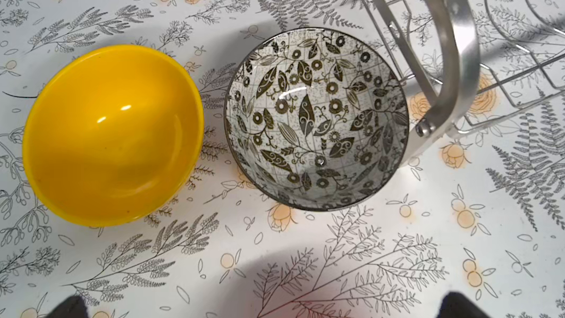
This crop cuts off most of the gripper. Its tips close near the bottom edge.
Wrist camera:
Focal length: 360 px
1. gripper has to go right for the yellow bowl at x=114, y=132?
a. No
b. Yes
a
2. Where's the dark floral bowl at x=315, y=101 relative to the claw, left or right?
a. right
b. left
a
3. Teleop check — nudging the hand 46 cm forward, would it still be short of the dark floral bowl at x=315, y=101?
a. No
b. Yes
a
4. how far ahead along the gripper direction is the yellow bowl at x=114, y=132
a. 32.9 cm
b. 16.8 cm
b
